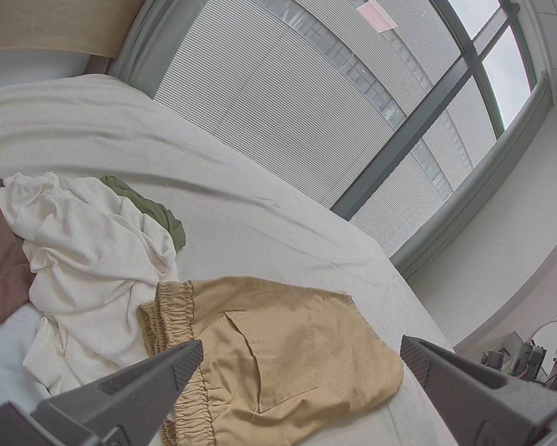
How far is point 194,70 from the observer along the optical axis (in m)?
0.906

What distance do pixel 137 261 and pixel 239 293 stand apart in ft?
0.403

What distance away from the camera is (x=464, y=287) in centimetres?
135.3

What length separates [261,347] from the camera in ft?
0.651

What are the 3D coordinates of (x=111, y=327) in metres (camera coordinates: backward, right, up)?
(-0.144, -0.146, -0.087)

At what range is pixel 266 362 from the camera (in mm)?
186

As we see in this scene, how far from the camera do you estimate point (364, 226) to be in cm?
150.2

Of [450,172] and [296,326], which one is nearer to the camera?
[296,326]

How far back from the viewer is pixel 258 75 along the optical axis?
0.985 metres

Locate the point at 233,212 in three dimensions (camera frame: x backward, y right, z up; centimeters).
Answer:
(-50.5, -10.9, 2.6)

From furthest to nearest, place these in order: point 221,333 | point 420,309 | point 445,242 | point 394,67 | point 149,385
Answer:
1. point 445,242
2. point 394,67
3. point 420,309
4. point 221,333
5. point 149,385

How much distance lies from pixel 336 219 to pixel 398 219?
709 millimetres

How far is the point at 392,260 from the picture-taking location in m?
1.644

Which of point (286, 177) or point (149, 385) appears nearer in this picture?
point (149, 385)

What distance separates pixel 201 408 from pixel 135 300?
0.114 meters

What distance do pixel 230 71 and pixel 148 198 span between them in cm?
94.1

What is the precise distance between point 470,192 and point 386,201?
815 mm

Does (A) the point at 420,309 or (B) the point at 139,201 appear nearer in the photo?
(B) the point at 139,201

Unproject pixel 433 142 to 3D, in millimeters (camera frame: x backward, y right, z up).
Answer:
(-1225, 1078, 592)

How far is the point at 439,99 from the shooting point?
106.3 cm

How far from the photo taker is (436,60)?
1.013m

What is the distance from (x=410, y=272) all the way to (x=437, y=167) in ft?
3.185

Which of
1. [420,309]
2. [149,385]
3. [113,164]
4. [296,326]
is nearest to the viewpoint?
[149,385]
